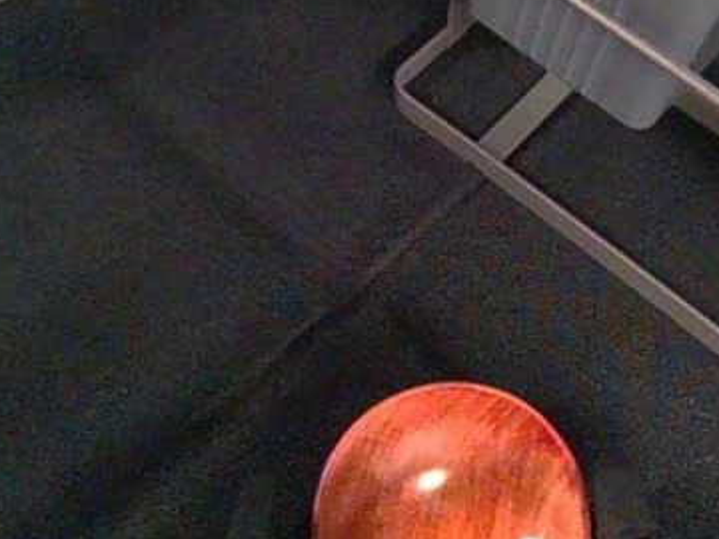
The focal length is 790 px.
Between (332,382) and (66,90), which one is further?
(66,90)

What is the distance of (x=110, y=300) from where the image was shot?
0.22 m

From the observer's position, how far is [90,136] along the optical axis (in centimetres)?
23.4

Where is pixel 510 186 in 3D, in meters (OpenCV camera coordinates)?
(0.044, -0.024, 0.225)

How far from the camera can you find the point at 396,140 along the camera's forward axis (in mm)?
234

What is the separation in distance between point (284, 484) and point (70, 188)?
10.4cm

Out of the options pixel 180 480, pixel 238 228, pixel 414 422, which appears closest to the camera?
pixel 414 422

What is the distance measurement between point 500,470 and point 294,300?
0.245ft

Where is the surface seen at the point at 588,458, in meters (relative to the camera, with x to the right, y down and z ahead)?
(0.058, 0.048, 0.202)

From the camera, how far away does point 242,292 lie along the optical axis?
0.713 feet

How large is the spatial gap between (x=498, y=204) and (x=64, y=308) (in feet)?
0.41

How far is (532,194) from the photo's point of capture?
0.726 feet

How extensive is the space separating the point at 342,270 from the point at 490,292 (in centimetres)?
4.1

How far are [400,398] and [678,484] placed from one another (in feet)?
0.26

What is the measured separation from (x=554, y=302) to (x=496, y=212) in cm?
3.1

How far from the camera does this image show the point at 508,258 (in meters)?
0.22

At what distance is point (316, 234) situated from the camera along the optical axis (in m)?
0.22

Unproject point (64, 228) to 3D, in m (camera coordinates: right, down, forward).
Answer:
(-0.083, -0.012, 0.224)

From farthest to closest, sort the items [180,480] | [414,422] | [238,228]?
[238,228], [180,480], [414,422]

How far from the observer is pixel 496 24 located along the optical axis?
198mm

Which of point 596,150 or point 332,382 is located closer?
point 332,382

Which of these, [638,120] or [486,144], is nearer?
[638,120]

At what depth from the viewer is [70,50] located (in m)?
0.24
